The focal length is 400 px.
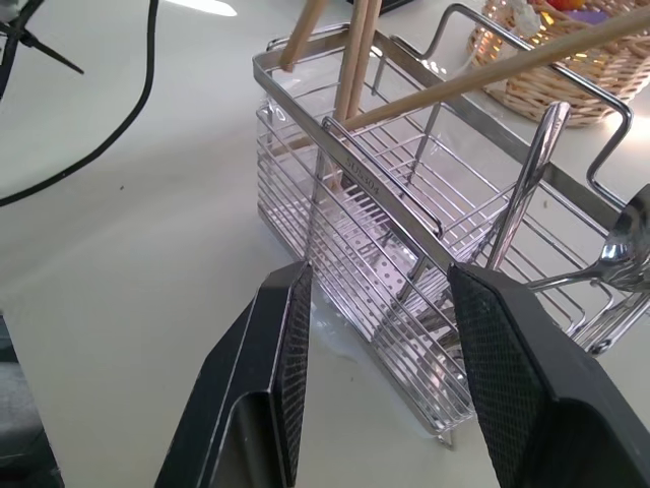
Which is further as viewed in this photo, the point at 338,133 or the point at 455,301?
the point at 338,133

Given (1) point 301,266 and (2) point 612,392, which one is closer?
(2) point 612,392

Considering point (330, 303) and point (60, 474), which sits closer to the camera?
point (60, 474)

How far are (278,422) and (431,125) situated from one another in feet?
0.74

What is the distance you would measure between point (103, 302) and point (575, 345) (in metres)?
0.28

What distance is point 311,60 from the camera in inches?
9.99

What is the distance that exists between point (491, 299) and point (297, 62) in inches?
7.76

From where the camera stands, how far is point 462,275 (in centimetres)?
9.2

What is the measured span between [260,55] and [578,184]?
0.563 ft

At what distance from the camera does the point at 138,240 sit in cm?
30.4

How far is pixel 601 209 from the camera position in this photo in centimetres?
17.0

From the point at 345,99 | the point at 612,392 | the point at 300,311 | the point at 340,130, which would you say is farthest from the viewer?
the point at 345,99

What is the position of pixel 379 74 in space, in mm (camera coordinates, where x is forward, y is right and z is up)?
(262, 40, 113)

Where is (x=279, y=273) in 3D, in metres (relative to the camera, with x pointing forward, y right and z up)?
(0.086, -0.009, -0.006)

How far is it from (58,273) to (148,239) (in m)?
0.07

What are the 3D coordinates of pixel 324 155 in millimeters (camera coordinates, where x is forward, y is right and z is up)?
(207, 3, 47)

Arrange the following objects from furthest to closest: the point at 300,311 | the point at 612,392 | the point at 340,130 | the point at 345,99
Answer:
the point at 345,99 > the point at 340,130 > the point at 300,311 > the point at 612,392

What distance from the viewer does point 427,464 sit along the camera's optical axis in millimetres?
236

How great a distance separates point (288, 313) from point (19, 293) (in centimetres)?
28.1

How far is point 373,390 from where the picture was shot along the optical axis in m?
0.26

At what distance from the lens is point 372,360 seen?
10.64 inches

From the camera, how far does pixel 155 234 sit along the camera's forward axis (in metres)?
0.31

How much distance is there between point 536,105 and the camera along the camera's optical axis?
1.455 ft
